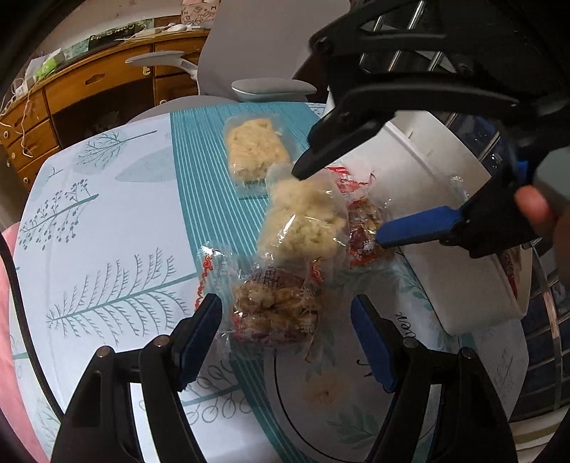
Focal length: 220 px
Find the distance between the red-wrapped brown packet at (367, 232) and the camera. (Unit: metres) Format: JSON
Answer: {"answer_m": 0.172}
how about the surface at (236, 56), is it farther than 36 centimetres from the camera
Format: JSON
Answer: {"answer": true}
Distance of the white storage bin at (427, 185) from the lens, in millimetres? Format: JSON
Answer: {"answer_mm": 148}
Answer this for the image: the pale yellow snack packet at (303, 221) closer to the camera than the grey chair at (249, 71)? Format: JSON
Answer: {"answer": true}
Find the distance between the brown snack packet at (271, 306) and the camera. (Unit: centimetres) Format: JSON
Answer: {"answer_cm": 11.5}
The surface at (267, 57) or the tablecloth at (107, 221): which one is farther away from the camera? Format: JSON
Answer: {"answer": "surface at (267, 57)"}
